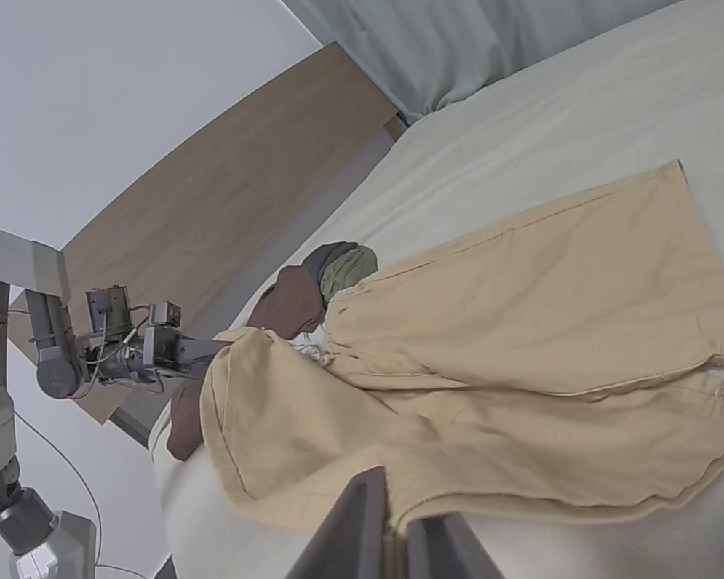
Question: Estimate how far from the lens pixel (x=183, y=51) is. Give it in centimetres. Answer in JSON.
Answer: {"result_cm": 110.6}

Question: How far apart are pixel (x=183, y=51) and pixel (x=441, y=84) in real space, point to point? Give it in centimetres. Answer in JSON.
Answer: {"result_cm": 93.3}

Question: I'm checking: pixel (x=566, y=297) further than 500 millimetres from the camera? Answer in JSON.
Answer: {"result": false}

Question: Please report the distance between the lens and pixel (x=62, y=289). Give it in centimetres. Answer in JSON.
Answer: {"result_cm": 41.8}

